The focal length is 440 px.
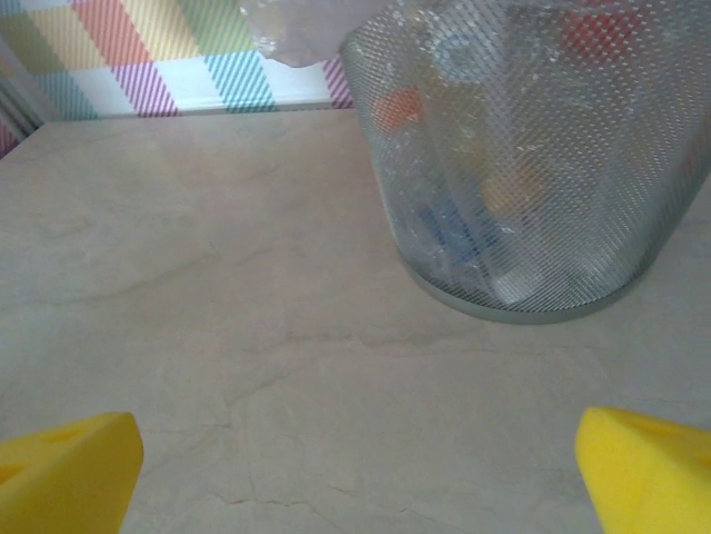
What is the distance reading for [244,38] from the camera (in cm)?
56.2

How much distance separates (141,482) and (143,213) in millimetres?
322

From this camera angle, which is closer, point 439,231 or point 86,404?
point 439,231

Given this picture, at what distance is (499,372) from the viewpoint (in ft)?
0.980

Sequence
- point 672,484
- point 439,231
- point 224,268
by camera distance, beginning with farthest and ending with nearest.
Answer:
point 224,268, point 439,231, point 672,484

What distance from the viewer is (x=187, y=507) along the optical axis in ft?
0.934

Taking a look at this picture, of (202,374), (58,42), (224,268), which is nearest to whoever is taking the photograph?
(202,374)

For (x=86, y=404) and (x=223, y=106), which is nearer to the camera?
(x=86, y=404)

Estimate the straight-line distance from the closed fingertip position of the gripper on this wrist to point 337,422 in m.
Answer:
0.220

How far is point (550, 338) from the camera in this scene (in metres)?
0.306

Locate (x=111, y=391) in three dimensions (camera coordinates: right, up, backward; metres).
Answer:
(-0.199, -0.102, -0.360)

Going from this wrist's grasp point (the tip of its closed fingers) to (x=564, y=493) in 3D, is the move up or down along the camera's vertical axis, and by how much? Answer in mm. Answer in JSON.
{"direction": "down", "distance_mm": 92}

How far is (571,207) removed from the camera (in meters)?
0.226

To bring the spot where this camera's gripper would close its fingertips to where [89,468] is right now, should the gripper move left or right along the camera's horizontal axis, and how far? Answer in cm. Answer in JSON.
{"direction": "left", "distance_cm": 4.8}

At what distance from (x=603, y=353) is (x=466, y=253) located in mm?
115

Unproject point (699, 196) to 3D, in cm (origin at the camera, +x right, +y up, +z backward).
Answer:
(28.8, 5.9, -35.7)

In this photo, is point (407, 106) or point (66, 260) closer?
point (407, 106)

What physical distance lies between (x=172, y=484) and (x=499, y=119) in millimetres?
304

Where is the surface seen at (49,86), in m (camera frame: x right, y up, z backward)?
(-0.505, 0.306, -0.726)

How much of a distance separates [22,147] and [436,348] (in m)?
0.784

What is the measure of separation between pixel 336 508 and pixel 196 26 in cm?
58.7

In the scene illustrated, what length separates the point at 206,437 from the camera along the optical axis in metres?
0.314

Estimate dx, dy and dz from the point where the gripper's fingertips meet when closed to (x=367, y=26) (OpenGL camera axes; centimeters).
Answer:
(0.6, 13.7, -9.1)

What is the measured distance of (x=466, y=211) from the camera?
259mm

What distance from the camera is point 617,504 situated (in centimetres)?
8.1

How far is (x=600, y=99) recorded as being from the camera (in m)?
0.176

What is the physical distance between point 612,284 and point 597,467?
0.788 feet
